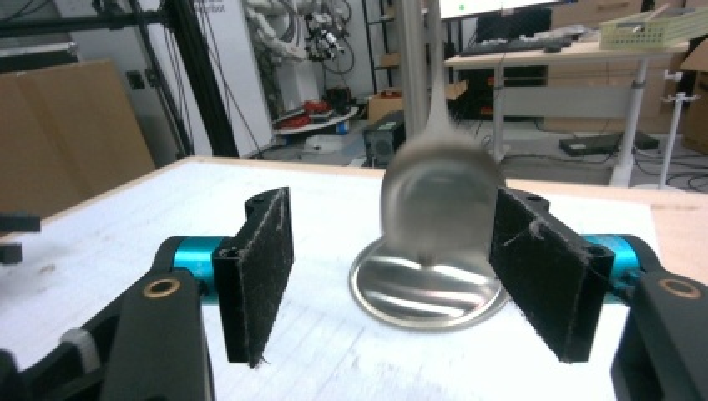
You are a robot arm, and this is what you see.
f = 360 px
The z-distance from the camera to the spot at <146, 99> is 214 cm.
The scene depth at the spot at <408, 45> is 24 cm.
The direct distance between the spot at <486, 82> and the spot at <27, 209> works out to 264 cm.
Between the spot at <565, 112> and the spot at <563, 319>, the more distant from the lens is the spot at <565, 112>.
The camera is separated from the spot at <27, 209> by 155 cm.
Ranking the spot at <486, 82> and the spot at <162, 224> by depth, the farther comes out as the spot at <486, 82>.
